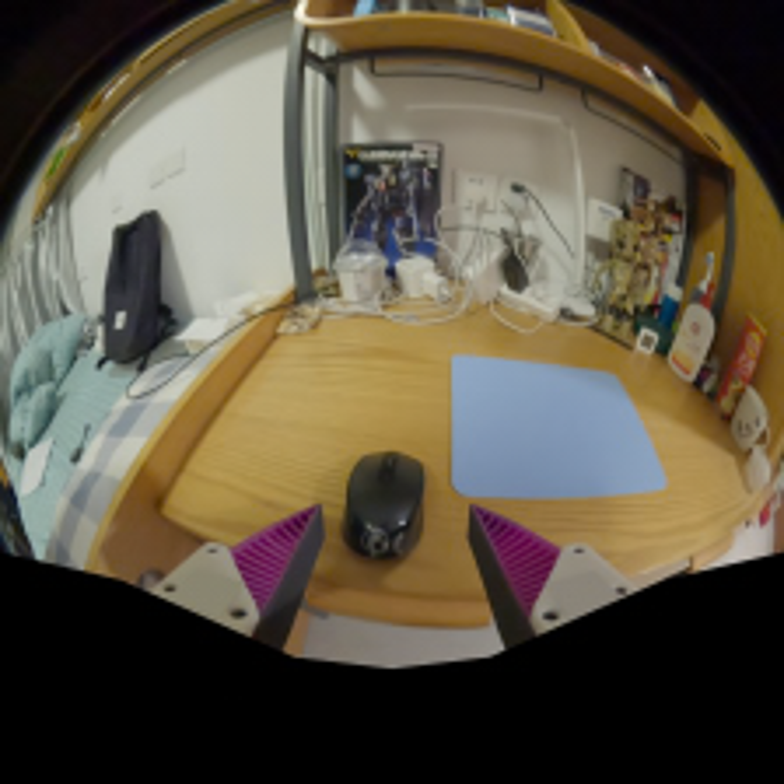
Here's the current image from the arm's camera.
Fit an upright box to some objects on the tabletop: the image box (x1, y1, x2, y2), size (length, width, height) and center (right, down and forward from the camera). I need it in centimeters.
black computer mouse: [343, 452, 424, 560], [8.9, 5.7, 3.1], [-0.6, 9.0, 23.0] cm

